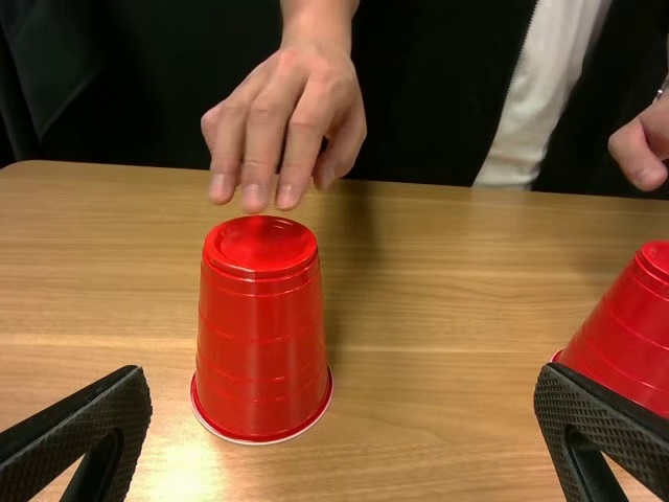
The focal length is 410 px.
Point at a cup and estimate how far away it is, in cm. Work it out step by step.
Location: (261, 387)
Opposite edges: (199, 329), (323, 329)
Size in the image = 323 − 199 = 124 px
True size ≈ 7.0 cm
Depth = focal length × true size ÷ size in the image = 410 × 7.0 ÷ 124 = 23.1 cm
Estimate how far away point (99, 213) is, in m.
0.461
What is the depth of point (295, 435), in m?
0.250
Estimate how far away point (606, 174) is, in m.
0.691
